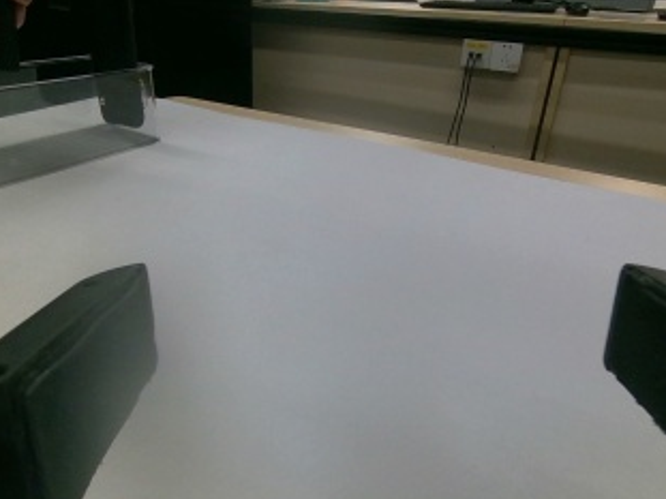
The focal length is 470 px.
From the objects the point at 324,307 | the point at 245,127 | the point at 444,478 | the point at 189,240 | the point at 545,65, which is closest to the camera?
the point at 444,478

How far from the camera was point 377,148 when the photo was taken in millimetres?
462

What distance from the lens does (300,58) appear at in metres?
1.69

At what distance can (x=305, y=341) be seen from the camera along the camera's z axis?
0.22m

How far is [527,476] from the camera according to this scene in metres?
0.16

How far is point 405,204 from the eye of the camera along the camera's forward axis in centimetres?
35.3

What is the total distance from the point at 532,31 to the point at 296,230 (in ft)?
3.19

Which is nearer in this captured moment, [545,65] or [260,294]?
[260,294]

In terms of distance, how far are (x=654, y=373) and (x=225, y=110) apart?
26.33 inches

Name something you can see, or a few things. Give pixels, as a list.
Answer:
- clear tray (3, 163)

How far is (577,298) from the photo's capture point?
9.86 inches

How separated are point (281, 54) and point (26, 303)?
1662 mm

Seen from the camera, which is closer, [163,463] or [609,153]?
[163,463]

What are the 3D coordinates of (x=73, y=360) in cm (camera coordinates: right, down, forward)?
(-3.5, 1.5, 6.4)

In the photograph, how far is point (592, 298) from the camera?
0.25m

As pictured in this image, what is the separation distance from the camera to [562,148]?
4.690 feet

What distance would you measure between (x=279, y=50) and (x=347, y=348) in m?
1.71

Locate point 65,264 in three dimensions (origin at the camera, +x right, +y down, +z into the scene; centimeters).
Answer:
(-15.8, 0.9, 27.6)
